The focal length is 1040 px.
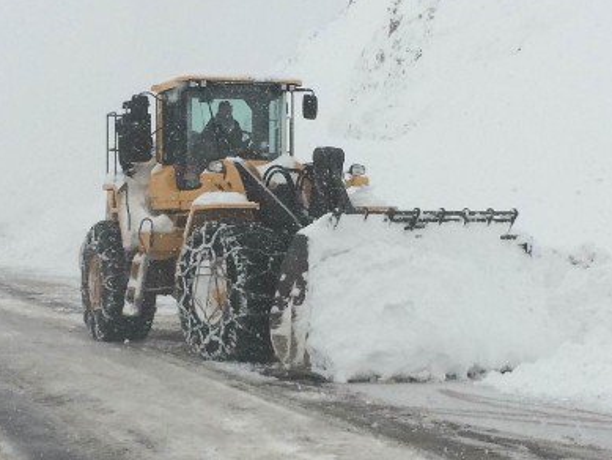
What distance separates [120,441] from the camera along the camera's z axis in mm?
5782

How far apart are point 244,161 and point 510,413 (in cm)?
396

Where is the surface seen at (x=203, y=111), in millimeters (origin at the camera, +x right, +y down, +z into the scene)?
(-1000, -1144, 10059)

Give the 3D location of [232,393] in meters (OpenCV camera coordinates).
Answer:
(-0.53, 1.15, 7.28)

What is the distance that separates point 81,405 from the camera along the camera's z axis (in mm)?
6812

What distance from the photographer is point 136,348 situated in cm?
981

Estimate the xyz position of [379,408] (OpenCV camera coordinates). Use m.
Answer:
(0.48, 1.18, 6.85)

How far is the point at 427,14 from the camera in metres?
28.4

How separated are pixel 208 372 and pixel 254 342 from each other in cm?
59

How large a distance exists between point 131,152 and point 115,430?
4.51m

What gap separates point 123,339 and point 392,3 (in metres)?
26.1

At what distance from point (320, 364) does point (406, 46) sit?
21.0 m

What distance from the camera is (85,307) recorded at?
11361 millimetres

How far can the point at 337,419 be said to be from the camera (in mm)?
6422

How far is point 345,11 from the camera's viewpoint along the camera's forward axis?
44.1 metres

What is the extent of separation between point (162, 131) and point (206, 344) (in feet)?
7.74

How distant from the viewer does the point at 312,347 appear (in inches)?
317

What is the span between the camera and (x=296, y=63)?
4115 cm
